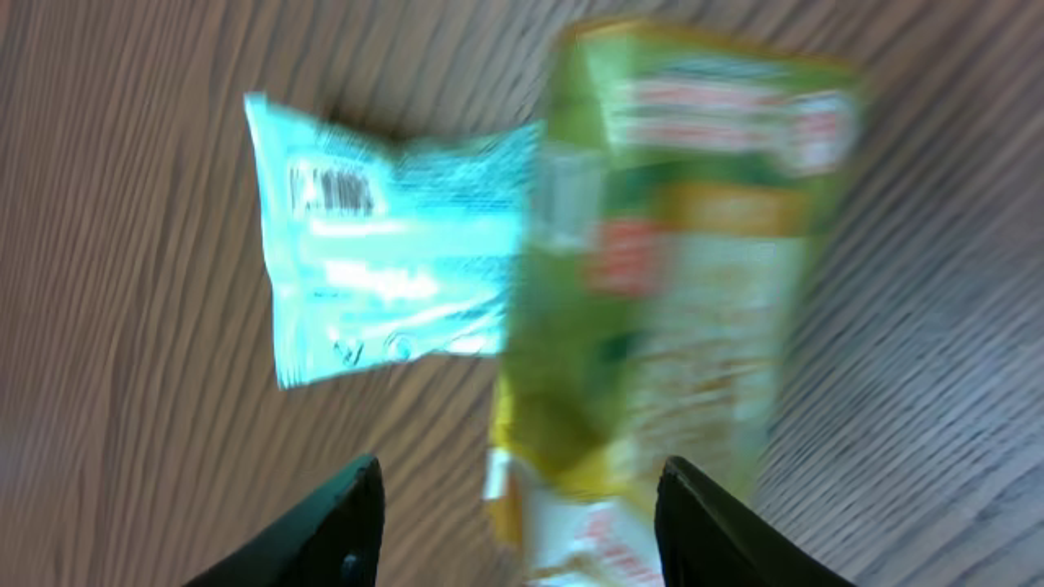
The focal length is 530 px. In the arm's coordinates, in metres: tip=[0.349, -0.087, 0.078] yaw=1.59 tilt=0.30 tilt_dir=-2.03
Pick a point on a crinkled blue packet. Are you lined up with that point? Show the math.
Crinkled blue packet: pixel (393, 220)
Where the gripper would land: (587, 325)
Error right in the picture ≈ -0.054 m
Error up in the picture ≈ 0.036 m
Picture right, in the arm's axes = (cos(yaw), sin(yaw)) = (cos(1.59), sin(1.59)) = (-0.019, 1.000)
Picture up, in the arm's axes = (-sin(yaw), cos(yaw)) = (-1.000, -0.019)
Move = error right · picture right + error up · picture up = -0.054 · (-0.019, 1.000) + 0.036 · (-1.000, -0.019) = (-0.035, -0.055) m
Goal = tip + move = (0.349, -0.087) + (-0.035, -0.055) = (0.314, -0.142) m
Length of the move = √((-0.035)² + (-0.055)²) = 0.065 m
Lined up (within 0.02 m)? 0.065 ≥ 0.02, so no
